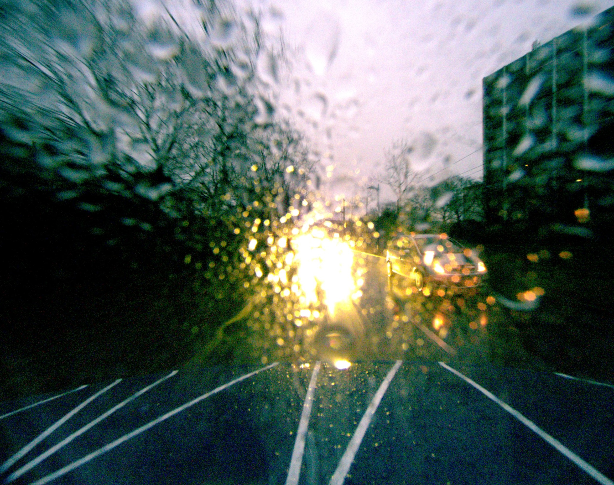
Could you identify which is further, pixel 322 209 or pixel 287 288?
pixel 322 209

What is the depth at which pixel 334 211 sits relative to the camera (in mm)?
56729

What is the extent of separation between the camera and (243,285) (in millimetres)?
8001

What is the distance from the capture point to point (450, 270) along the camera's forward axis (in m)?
6.45

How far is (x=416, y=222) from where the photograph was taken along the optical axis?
64883 mm

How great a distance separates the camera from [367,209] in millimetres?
26490

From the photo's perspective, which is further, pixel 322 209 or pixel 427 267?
pixel 322 209

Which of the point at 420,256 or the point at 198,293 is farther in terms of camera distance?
the point at 420,256

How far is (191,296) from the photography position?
609 cm

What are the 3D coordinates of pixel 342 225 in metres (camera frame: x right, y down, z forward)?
(7.06, -3.37, 46.69)

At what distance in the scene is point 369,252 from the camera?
22.1m

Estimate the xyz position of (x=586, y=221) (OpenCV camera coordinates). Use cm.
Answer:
(3004, -223, 2412)

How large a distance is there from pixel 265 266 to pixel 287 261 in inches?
139

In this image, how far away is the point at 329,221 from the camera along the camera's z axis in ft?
204

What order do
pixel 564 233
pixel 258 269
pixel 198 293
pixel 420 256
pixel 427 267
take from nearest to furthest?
pixel 198 293 < pixel 427 267 < pixel 420 256 < pixel 258 269 < pixel 564 233

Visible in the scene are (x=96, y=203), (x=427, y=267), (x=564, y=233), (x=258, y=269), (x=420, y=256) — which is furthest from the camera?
(x=564, y=233)

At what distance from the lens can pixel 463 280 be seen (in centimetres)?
637

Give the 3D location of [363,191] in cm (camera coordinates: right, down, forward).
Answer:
(631, -566, 2622)

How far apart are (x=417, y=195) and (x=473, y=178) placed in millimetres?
13289

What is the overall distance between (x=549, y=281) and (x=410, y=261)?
14.3ft

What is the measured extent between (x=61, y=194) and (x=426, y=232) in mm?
58019

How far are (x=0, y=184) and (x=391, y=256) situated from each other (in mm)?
11115

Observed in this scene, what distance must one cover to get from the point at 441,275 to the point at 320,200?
33809mm
